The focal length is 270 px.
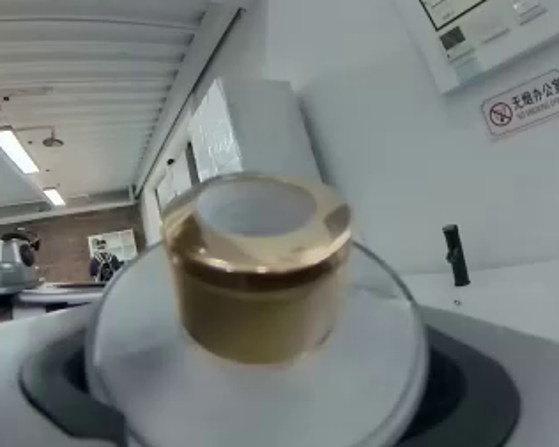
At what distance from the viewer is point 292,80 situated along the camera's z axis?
1146 mm

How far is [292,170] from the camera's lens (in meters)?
0.989

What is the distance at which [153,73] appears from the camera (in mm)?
1936

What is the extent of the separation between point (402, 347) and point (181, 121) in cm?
265.9

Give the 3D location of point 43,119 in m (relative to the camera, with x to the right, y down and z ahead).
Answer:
(-2.390, -0.948, 1.974)

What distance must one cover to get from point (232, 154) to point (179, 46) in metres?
1.523

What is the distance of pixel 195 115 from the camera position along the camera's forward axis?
1.099 meters

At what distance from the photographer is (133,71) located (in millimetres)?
1814

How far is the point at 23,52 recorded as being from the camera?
1111mm

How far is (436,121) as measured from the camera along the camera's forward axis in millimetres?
723

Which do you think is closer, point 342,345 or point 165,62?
point 342,345

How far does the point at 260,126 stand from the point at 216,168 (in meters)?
0.247

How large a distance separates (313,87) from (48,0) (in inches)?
63.44

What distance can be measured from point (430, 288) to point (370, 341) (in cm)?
82.7

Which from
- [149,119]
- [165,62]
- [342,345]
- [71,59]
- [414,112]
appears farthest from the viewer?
[149,119]

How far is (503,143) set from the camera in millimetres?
595

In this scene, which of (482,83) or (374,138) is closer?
(482,83)

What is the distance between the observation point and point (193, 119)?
1.118 meters

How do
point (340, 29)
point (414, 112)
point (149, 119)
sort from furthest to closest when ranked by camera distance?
point (149, 119), point (340, 29), point (414, 112)

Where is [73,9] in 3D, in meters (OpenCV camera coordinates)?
(-1.249, -1.232, 1.005)

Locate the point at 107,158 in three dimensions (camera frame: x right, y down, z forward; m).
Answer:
(-2.453, -0.853, 3.272)

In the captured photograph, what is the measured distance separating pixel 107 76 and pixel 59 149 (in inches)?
63.32

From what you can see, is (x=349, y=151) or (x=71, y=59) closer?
(x=349, y=151)
